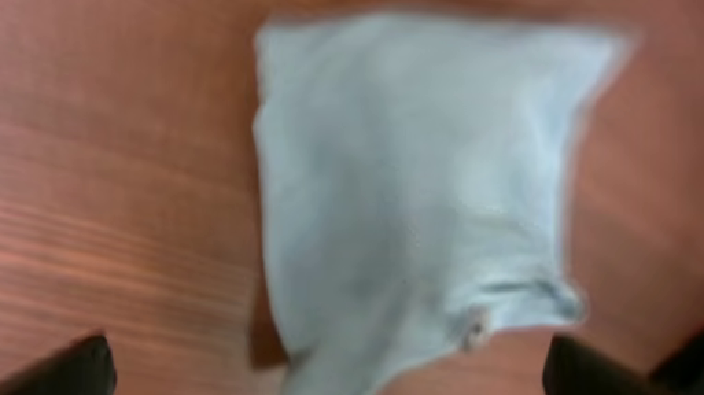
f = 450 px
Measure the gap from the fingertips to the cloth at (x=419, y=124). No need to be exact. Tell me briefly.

19cm.

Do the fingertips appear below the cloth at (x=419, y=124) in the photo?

Yes.

